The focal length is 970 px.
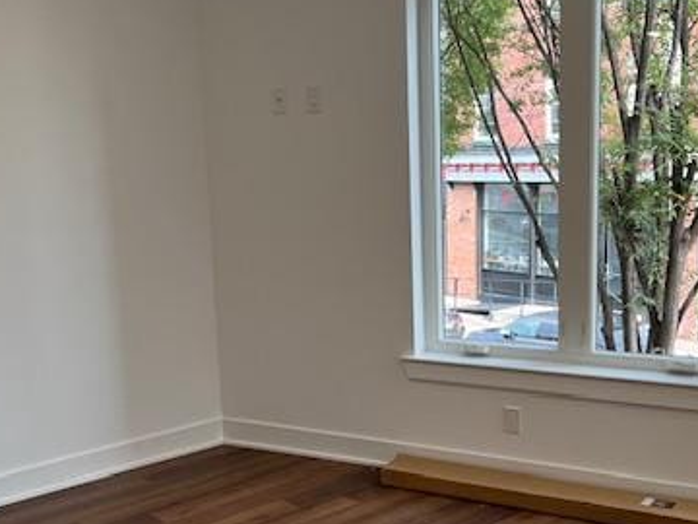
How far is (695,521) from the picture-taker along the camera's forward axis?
3266 millimetres

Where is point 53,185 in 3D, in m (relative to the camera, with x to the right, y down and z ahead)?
(-1.19, -0.31, 4.04)

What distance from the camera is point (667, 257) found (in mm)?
3617

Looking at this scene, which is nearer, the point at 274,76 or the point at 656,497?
the point at 656,497

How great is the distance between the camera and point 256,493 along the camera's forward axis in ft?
12.9

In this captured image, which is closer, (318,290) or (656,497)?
(656,497)

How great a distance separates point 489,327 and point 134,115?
1761 mm

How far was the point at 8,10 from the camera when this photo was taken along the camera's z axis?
3.87 m

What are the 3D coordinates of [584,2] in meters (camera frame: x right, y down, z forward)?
(0.87, -0.96, 3.62)

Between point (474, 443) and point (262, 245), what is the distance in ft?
4.25

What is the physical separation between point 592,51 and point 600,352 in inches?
45.1

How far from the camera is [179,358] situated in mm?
4480

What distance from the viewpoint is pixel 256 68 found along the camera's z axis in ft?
14.1

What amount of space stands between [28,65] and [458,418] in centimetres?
221

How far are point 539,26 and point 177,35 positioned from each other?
1607 mm

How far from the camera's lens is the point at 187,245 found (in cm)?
448

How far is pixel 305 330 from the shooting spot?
4.33 meters

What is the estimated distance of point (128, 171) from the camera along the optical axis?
427 centimetres

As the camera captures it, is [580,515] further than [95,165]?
No

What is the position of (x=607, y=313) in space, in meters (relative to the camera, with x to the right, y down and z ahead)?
(1.01, 0.20, 3.75)

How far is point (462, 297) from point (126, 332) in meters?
1.47
